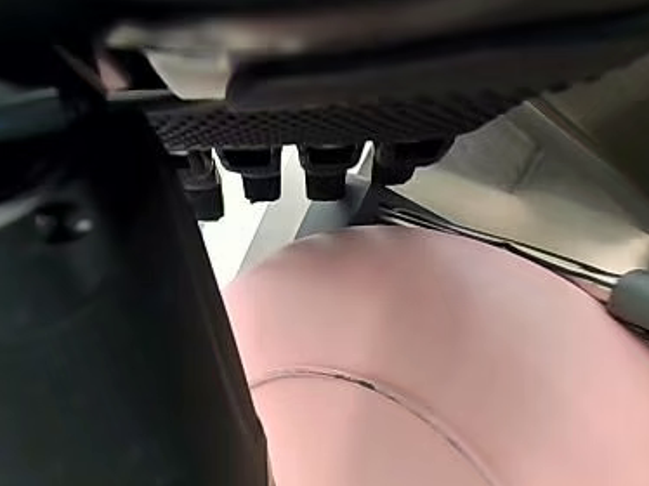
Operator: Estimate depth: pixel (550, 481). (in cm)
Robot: 9.8cm
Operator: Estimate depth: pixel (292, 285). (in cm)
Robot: 13.1cm
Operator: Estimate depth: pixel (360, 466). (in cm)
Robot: 11.5cm
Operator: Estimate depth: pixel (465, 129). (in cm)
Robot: 7.9cm
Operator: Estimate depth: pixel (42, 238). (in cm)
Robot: 3.9cm
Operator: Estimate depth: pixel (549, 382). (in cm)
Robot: 10.2cm
